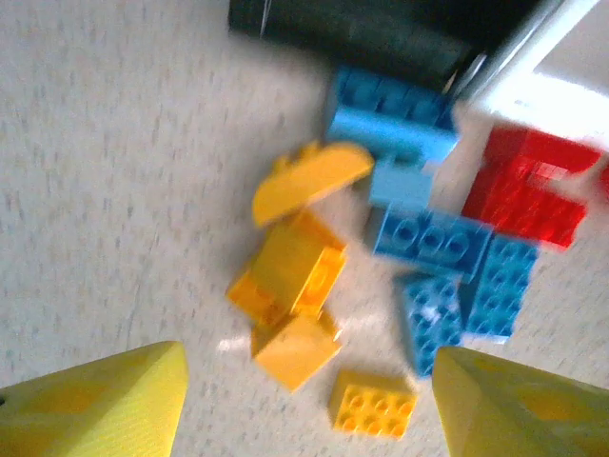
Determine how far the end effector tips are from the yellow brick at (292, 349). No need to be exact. 11 centimetres
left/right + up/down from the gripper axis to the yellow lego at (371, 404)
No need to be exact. Right by 4 centimetres / down by 13 centimetres
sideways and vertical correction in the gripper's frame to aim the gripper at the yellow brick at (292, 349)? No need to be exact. Left by 1 centimetre, then down by 7 centimetres
